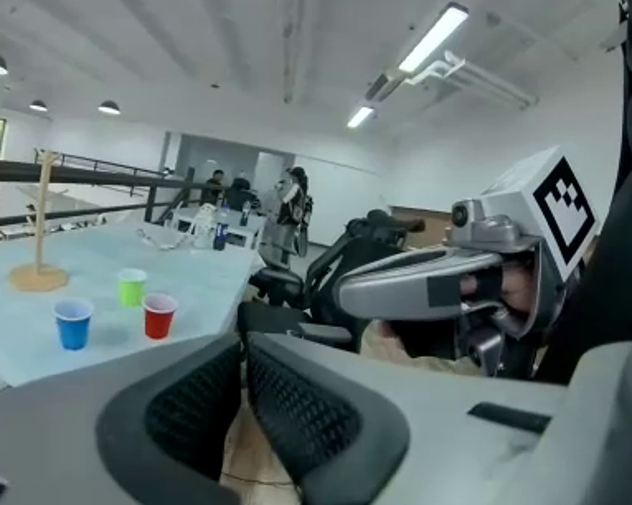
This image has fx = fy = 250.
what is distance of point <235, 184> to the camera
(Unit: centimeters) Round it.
~398cm
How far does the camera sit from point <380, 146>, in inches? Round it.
~236in
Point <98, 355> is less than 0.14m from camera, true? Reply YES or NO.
NO
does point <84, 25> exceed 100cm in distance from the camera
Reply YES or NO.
YES
